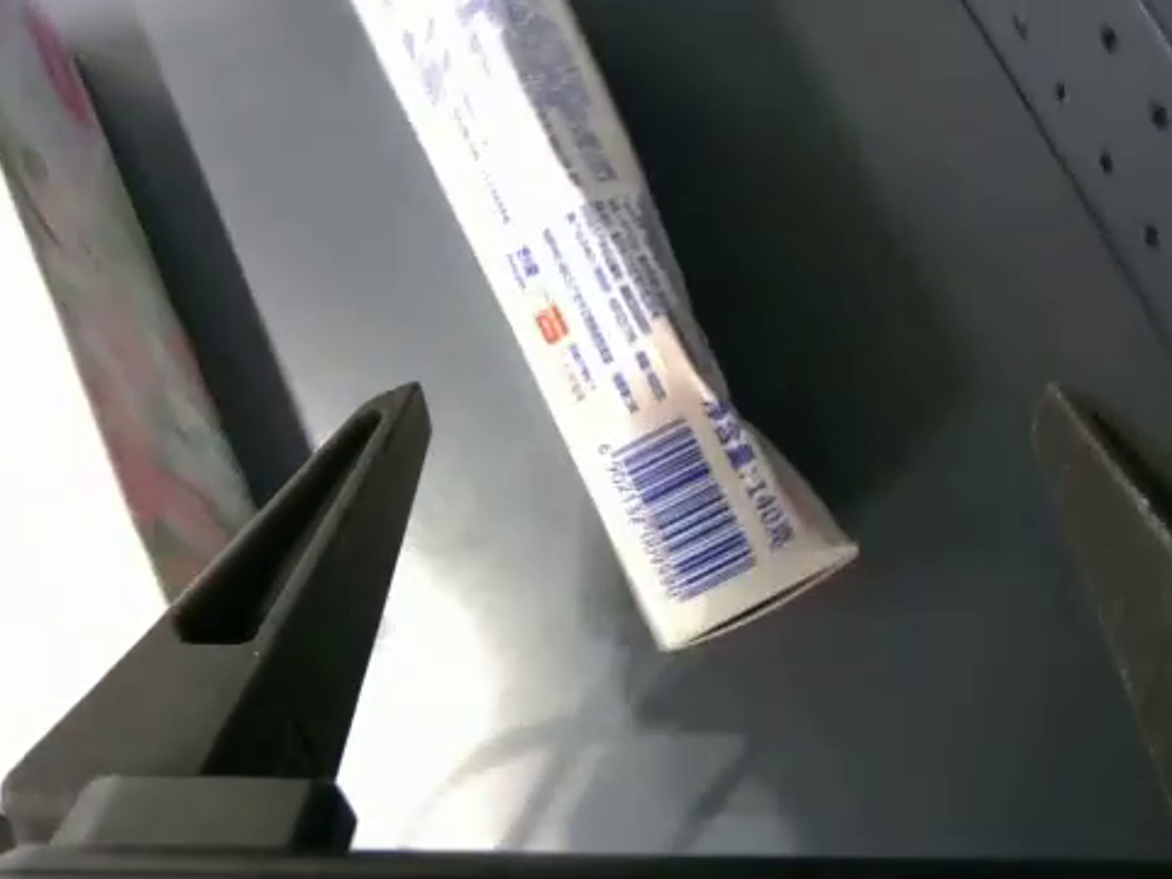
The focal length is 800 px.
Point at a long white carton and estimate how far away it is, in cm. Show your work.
Pixel: (726, 538)
Edge pixels: (513, 329), (670, 250)
Span in the image = sqrt((670 - 513)**2 + (329 - 250)**2) = 176 px
True span ~ 3.7 cm
Distance from the camera = focal length * true span / span in the image = 800 * 3.7 / 176 = 16.8 cm
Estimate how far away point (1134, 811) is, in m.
0.216
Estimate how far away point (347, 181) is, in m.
0.226
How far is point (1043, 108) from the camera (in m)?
0.238
